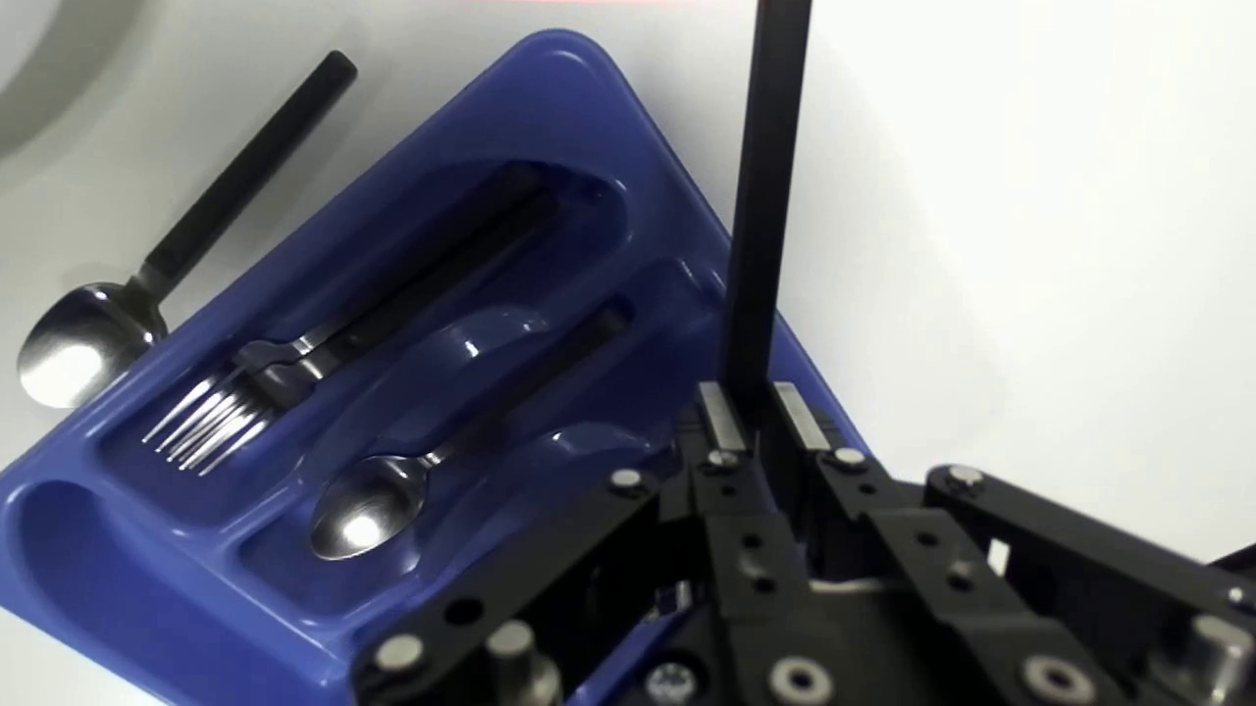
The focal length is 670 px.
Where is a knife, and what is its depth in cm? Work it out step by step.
Location: (767, 197)
Opposite edges: (735, 207), (787, 213)
Size in pixels = sqrt((787 - 735)^2 + (213 - 207)^2) = 52 px
Actual size: about 1.2 cm
Distance from the camera = focal length * actual size / size in pixels = 670 * 1.2 / 52 = 15.5 cm
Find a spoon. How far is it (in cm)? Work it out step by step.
Location: (379, 504)
Opposite edges: (312, 546), (626, 315)
Size in pixels = sqrt((626 - 312)^2 + (546 - 315)^2) = 390 px
Actual size: about 17.8 cm
Distance from the camera = focal length * actual size / size in pixels = 670 * 17.8 / 390 = 30.6 cm
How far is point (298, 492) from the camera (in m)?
0.28
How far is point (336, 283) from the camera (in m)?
0.27
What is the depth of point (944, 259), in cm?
28.2
